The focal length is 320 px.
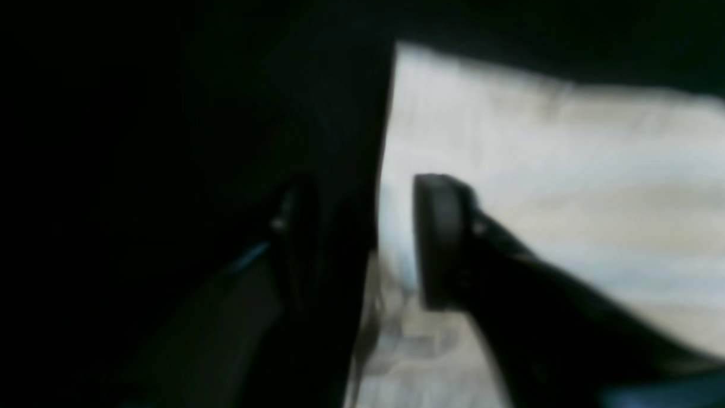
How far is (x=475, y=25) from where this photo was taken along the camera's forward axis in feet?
0.53

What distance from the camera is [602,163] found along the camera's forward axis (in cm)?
14.0

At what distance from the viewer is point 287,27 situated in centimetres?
16.8

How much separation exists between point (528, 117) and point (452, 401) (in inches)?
5.67

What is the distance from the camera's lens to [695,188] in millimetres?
137

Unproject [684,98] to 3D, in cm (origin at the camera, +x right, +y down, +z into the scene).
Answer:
(16.0, -5.2, 15.4)

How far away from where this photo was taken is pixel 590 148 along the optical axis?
0.14m

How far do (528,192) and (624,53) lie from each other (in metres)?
0.09

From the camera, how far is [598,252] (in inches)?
5.48

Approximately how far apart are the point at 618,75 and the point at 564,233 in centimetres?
8.7

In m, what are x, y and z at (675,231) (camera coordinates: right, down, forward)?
(0.138, 0.012, 0.136)

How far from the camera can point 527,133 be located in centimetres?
14.2

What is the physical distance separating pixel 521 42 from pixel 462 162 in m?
0.07

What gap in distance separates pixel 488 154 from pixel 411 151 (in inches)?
1.35

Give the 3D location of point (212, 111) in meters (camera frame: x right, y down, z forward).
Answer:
(-0.079, -0.049, 0.174)

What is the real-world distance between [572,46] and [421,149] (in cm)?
9.6

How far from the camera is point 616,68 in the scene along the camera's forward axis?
157 millimetres

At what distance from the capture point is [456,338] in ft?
0.49
